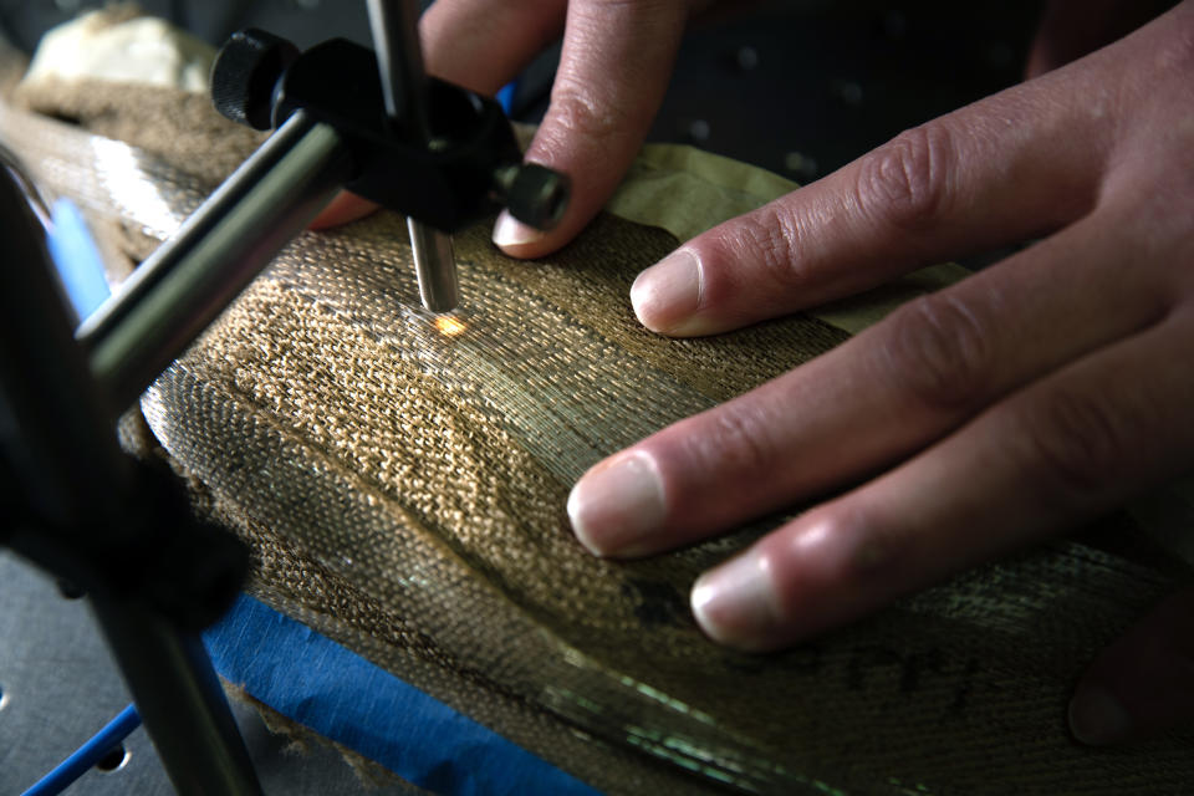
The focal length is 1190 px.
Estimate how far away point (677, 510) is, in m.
0.219
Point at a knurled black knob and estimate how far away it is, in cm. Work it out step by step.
Pixel: (250, 76)
Edge pixels: (235, 121), (265, 31)
Size in pixels = √((265 − 235)² + (121 − 31)²) = 95 px
Actual size ≈ 1.6 cm
Distance = focal length × actual size ÷ size in pixels = 1190 × 1.6 ÷ 95 = 20.0 cm
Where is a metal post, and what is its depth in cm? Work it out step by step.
Pixel: (214, 258)
Edge pixels: (97, 382), (333, 131)
Size in pixels = √((333 − 97)² + (382 − 131)²) = 345 px
Actual size ≈ 5.2 cm
Distance = focal length × actual size ÷ size in pixels = 1190 × 5.2 ÷ 345 = 17.9 cm
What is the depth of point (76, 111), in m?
0.305
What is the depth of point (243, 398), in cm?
23.6
